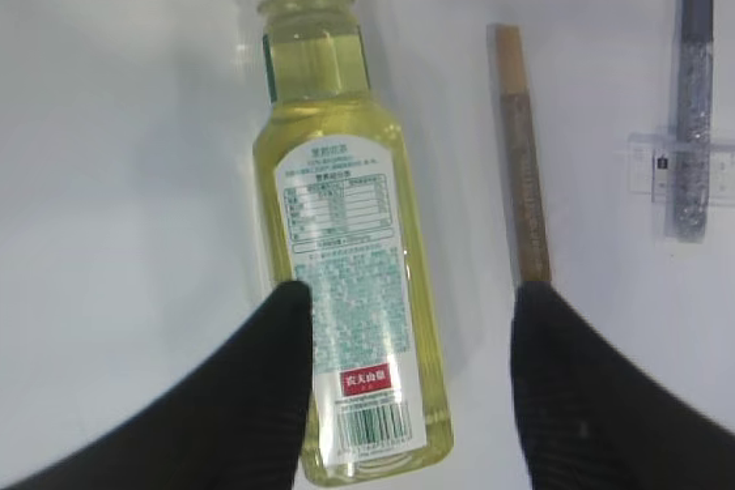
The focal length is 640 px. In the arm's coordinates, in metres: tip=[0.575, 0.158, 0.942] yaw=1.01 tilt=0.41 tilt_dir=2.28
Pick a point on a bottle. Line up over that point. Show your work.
Bottle: at (340, 242)
Spot straight below the gripper: (369, 250)
Gap right in the image ≈ -0.010 m
Gap up in the image ≈ 0.003 m
Image right, in the arm's axes = (cos(yaw), sin(yaw)) = (cos(1.01), sin(1.01)) = (0.532, 0.847)
Image up, in the arm's axes = (-sin(yaw), cos(yaw)) = (-0.847, 0.532)
Move = gap right × image right + gap up × image up = -0.010 × (0.532, 0.847) + 0.003 × (-0.847, 0.532) = (-0.008, -0.007) m
New position = tip + move = (0.575, 0.158) + (-0.008, -0.007) = (0.567, 0.151) m
Length of the move = √((-0.008)² + (-0.007)²) = 0.011 m
Lined up already (within 0.02 m)? 0.011 < 0.02, so yes
